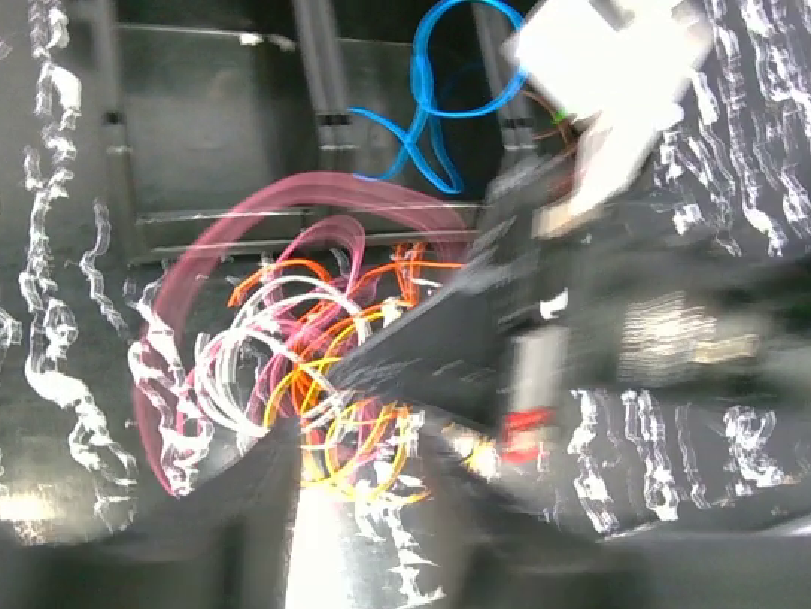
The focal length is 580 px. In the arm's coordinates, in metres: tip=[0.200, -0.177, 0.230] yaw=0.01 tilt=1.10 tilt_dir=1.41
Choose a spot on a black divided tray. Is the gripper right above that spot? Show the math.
Black divided tray: at (231, 96)
Where the gripper would land: (245, 465)
Gap right in the picture ~ -0.026 m
Gap up in the picture ~ 0.244 m
Picture right, in the arm's axes = (cos(yaw), sin(yaw)) = (cos(0.01), sin(0.01)) = (1.000, 0.010)
Picture up, in the arm's axes = (-sin(yaw), cos(yaw)) = (-0.010, 1.000)
Move = gap right * picture right + gap up * picture up = -0.026 * (1.000, 0.010) + 0.244 * (-0.010, 1.000) = (-0.028, 0.244) m
Goal = tip + move = (0.200, -0.177) + (-0.028, 0.244) = (0.172, 0.067) m
Length of the move = sqrt((-0.028)**2 + 0.244**2) = 0.246 m
Lined up (within 0.02 m)? 0.246 >= 0.02, so no
